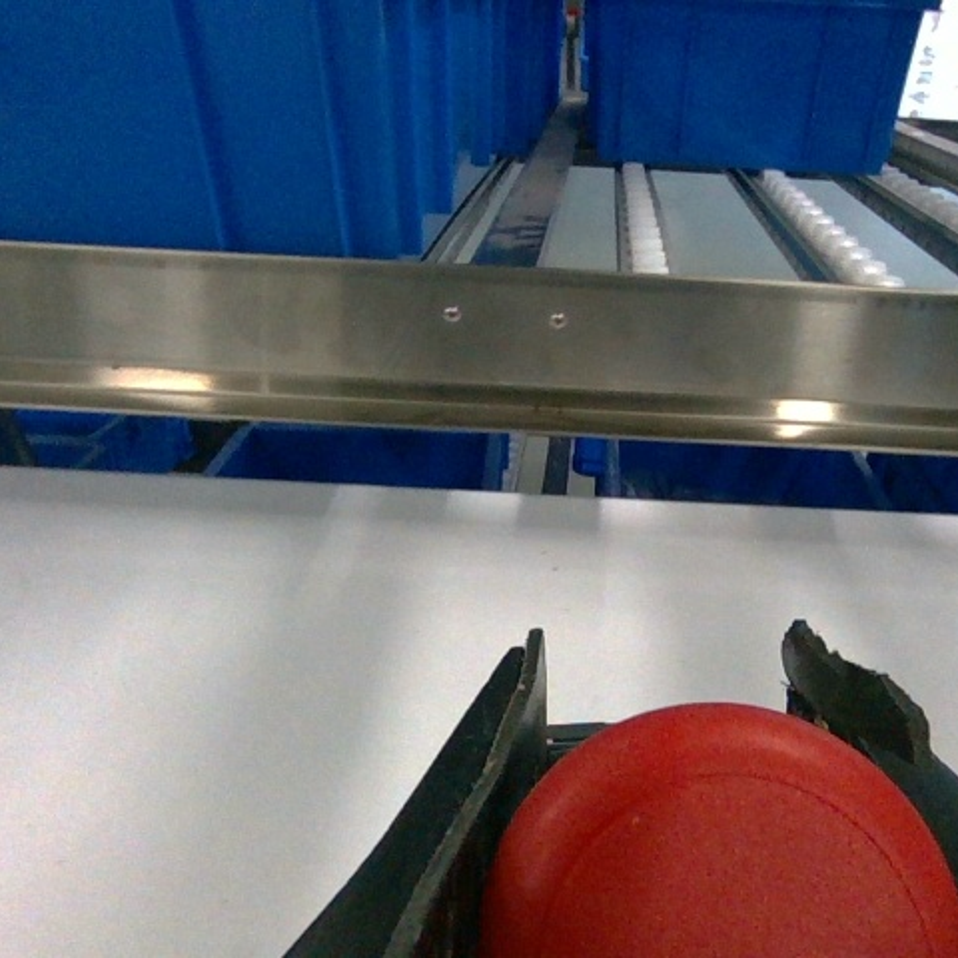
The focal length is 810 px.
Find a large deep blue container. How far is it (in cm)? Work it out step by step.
Position in the image: (695, 108)
Endpoints: (591, 86), (903, 86)
Apparent size = 903 − 591 = 312 px
Physical size ≈ 32.2 cm
Distance = focal length × physical size ÷ apparent size = 810 × 32.2 ÷ 312 = 83.6 cm
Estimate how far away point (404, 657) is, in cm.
44.0
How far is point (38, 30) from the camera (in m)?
0.361
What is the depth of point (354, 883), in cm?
6.2
